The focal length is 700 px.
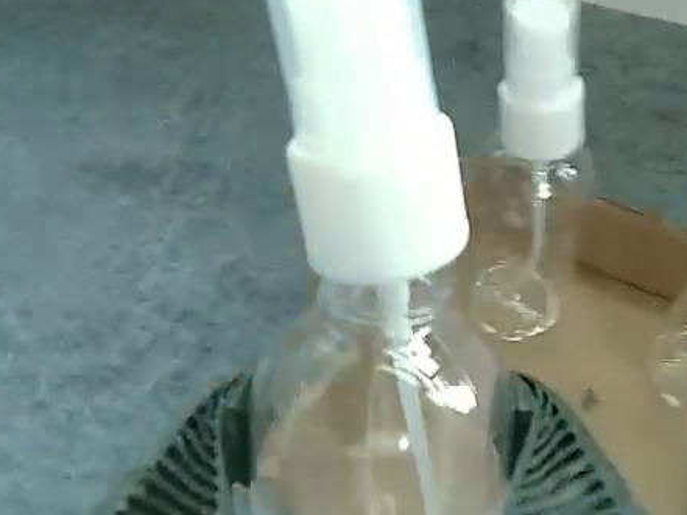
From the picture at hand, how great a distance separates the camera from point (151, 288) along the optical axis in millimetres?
311

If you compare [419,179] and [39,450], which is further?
[39,450]

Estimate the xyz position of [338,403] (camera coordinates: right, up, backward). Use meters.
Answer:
(-0.001, -0.022, -0.105)

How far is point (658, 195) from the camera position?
30.4 centimetres

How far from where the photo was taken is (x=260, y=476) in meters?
0.11

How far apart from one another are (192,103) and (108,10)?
0.10 meters

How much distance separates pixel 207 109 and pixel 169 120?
20 mm

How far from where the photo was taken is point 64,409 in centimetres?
28.6

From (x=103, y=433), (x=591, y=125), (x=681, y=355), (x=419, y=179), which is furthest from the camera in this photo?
(x=591, y=125)

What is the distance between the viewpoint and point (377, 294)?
0.330 feet

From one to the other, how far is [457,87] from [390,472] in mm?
279

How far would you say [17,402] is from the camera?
291 mm

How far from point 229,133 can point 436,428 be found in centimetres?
27.5

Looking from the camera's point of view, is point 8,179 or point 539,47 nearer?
point 539,47

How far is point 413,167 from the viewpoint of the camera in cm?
8.8

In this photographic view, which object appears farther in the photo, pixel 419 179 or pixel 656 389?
pixel 656 389

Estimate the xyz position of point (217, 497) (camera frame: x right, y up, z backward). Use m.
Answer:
(-0.017, -0.032, -0.097)

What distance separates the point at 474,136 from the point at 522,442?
249 millimetres

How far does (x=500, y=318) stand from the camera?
0.919 ft

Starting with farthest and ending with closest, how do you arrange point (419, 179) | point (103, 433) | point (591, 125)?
point (591, 125) → point (103, 433) → point (419, 179)

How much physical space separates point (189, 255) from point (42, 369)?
74 millimetres

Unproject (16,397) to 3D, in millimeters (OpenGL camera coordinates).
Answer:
(-130, -56, -292)

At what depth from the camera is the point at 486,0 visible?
0.39 m
